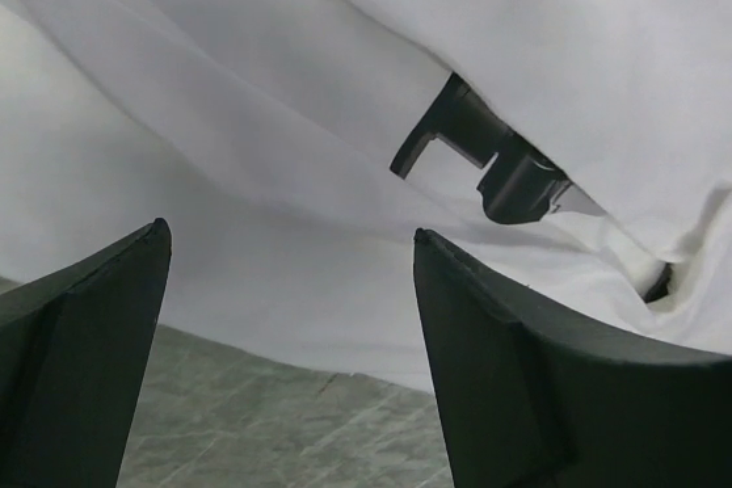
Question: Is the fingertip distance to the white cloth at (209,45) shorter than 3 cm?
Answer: no

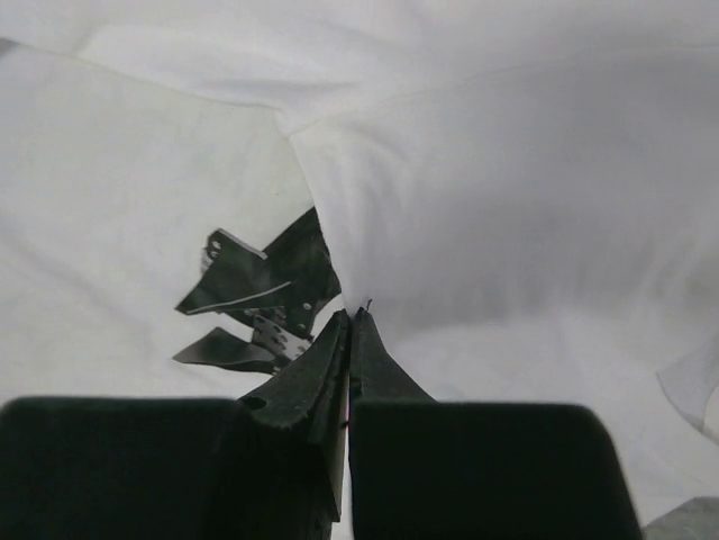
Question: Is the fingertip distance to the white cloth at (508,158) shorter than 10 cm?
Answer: yes

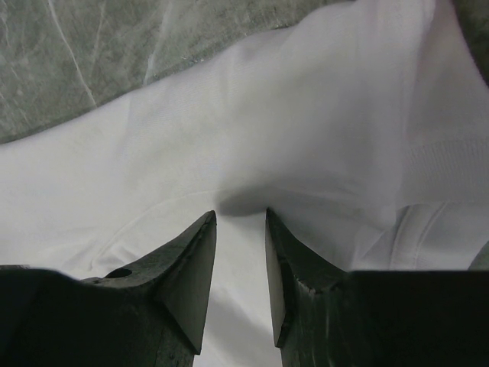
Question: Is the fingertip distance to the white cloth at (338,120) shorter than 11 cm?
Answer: yes

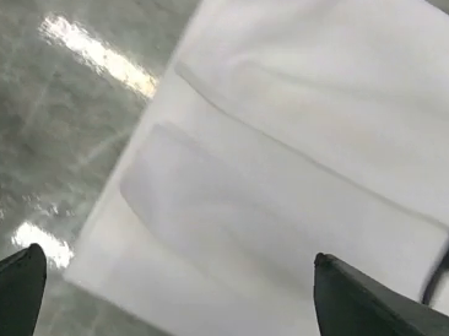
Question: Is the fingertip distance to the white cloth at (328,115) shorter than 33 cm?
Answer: yes

